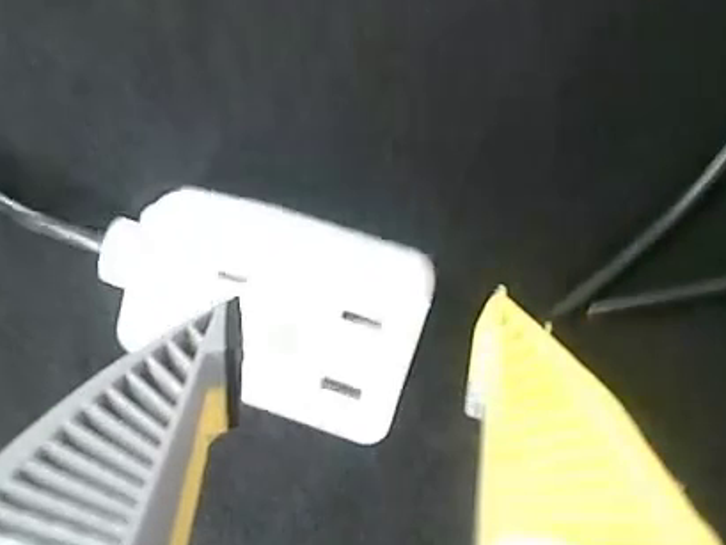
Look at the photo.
* **depth reading for the point at column 705, row 206:** 148 mm
* **the white outlet socket at column 261, row 309 observed depth:** 147 mm
* **measured distance the point at column 368, row 542 to the white outlet socket at column 261, row 309:** 49 mm
* **Euclidean distance the point at column 705, row 206 to the point at column 675, row 173:** 8 mm
